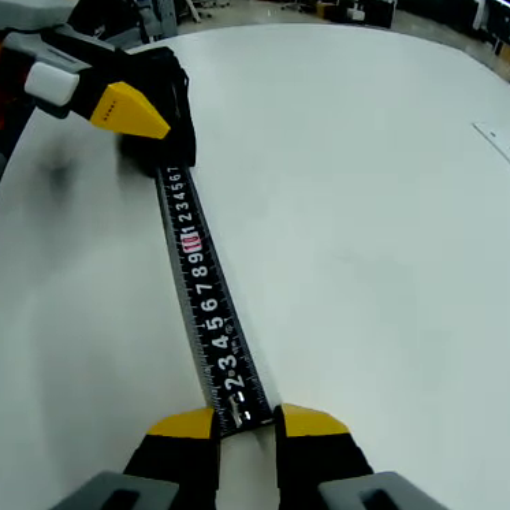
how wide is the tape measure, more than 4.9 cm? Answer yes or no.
no

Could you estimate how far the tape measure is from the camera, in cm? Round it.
~12 cm

